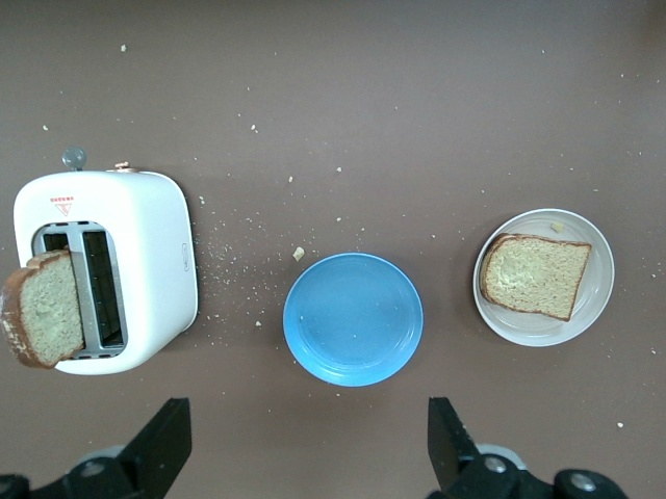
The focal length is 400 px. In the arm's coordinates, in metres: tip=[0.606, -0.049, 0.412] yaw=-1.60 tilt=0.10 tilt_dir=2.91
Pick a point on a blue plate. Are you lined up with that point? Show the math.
Blue plate: pixel (352, 321)
Going straight down, the gripper lands at: (335, 242)
Offset right in the picture ≈ 0.022 m
Offset up in the picture ≈ -0.116 m
Picture right, in the arm's axes = (cos(yaw), sin(yaw)) = (cos(-1.60), sin(-1.60)) = (-0.029, -1.000)
Picture up, in the arm's axes = (-sin(yaw), cos(yaw)) = (1.000, -0.029)
Move = offset right × picture right + offset up × picture up = 0.022 × (-0.029, -1.000) + (-0.116) × (1.000, -0.029) = (-0.117, -0.019) m
Goal = tip + move = (0.606, -0.049) + (-0.117, -0.019) = (0.489, -0.068) m
Distance to move = √((-0.117)² + (-0.019)²) = 0.119 m
Lined up (within 0.02 m)? 0.119 ≥ 0.02, so no
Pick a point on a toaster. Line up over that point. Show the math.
Toaster: pixel (121, 218)
Going straight down, the gripper lands at: (335, 242)
Offset right in the picture ≈ -0.215 m
Offset up in the picture ≈ 0.054 m
Picture right, in the arm's axes = (cos(yaw), sin(yaw)) = (cos(-1.60), sin(-1.60)) = (-0.029, -1.000)
Picture up, in the arm's axes = (-sin(yaw), cos(yaw)) = (1.000, -0.029)
Move = offset right × picture right + offset up × picture up = -0.215 × (-0.029, -1.000) + 0.054 × (1.000, -0.029) = (0.060, 0.213) m
Goal = tip + move = (0.606, -0.049) + (0.060, 0.213) = (0.666, 0.164) m
Distance to move = √(0.060² + 0.213²) = 0.221 m
Lined up before the move (within 0.02 m)? 0.221 ≥ 0.02, so no
